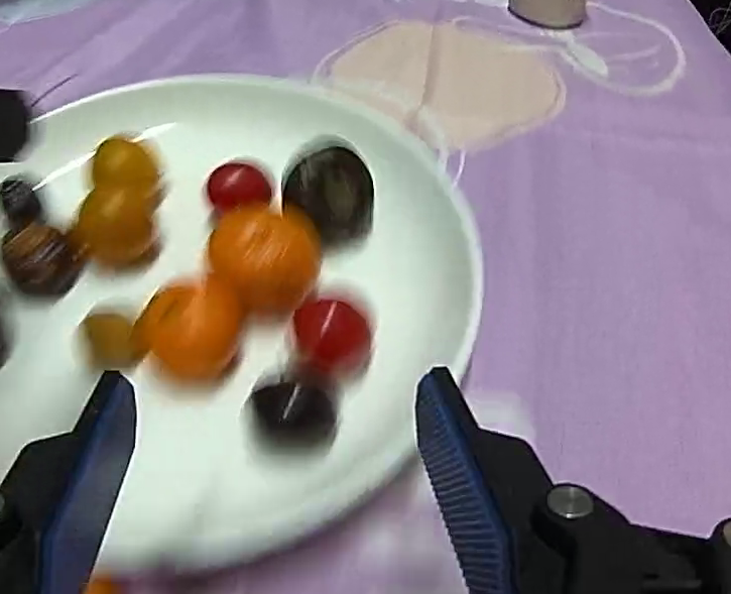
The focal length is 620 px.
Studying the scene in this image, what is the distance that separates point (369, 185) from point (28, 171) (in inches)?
6.95

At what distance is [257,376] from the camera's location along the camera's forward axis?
0.232 m

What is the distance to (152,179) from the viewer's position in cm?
26.8

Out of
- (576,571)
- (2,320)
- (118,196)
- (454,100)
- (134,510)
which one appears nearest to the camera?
(576,571)

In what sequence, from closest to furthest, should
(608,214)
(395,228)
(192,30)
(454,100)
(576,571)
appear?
(576,571), (395,228), (608,214), (454,100), (192,30)

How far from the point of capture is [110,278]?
10.19 inches

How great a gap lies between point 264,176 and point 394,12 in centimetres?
25.5

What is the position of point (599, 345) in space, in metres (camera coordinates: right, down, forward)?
(0.098, 0.022, 0.247)

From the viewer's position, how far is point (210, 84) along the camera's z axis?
12.38 inches

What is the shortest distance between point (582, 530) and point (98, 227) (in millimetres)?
230

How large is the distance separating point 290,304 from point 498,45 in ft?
0.923

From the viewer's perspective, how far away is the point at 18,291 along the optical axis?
0.242 meters

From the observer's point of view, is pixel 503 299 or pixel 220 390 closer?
pixel 220 390

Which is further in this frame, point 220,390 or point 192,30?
point 192,30

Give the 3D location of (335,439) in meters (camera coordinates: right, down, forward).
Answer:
(-0.010, 0.049, 0.211)

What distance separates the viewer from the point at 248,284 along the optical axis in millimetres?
229

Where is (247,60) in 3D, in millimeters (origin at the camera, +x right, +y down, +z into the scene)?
(-79, -163, 399)

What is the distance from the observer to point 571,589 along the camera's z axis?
0.220ft

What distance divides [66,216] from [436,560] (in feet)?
0.761

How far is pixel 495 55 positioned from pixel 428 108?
0.088 m

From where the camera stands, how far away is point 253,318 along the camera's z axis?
248 millimetres

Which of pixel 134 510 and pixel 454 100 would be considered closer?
pixel 134 510

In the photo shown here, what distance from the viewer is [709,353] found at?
0.792 feet
